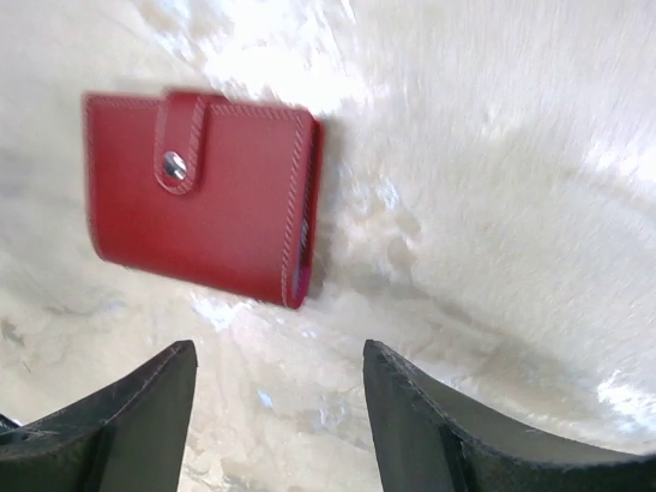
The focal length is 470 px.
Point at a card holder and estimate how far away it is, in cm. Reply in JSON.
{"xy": [204, 179], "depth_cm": 18.3}
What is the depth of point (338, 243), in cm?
18.8
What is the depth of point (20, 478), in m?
0.052
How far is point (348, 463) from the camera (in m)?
0.211
